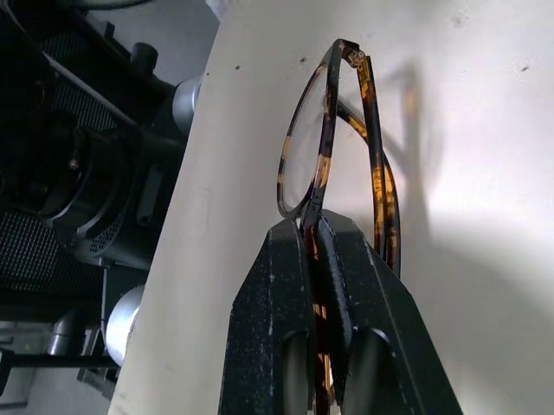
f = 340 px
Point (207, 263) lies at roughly 15.3 cm from the camera.
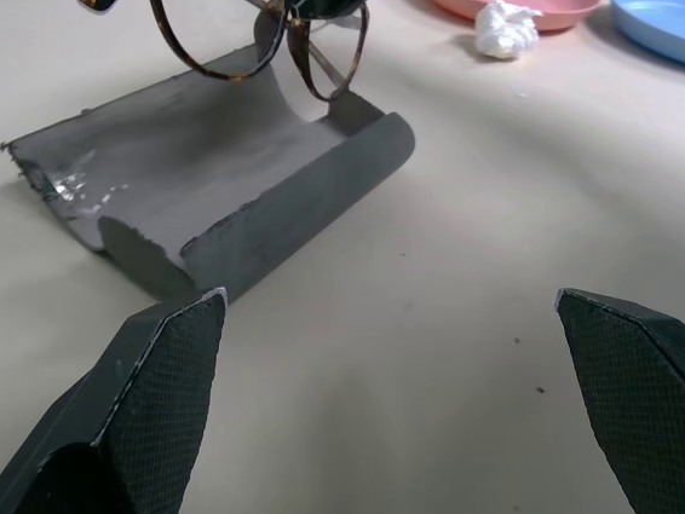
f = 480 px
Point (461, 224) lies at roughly 24.4 cm from the camera.
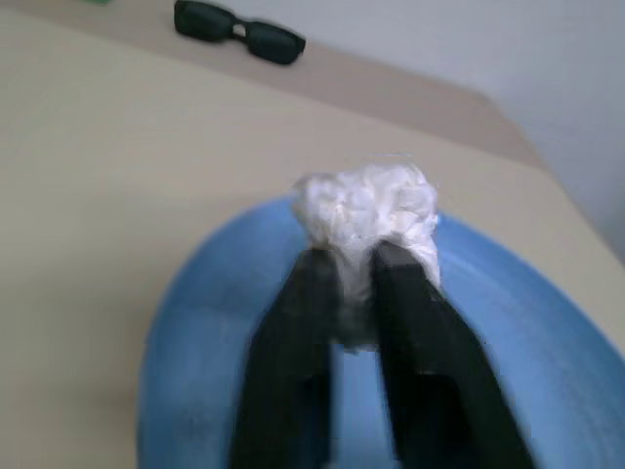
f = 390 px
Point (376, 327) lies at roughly 8.9 cm from the camera.
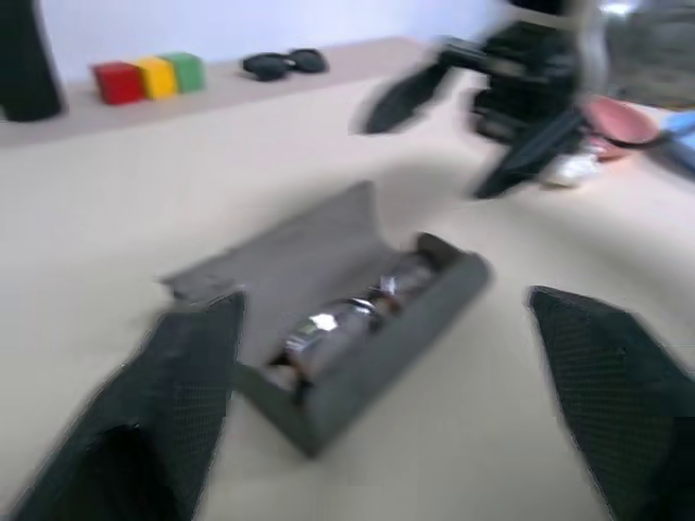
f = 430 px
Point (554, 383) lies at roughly 9.2 cm from the camera.
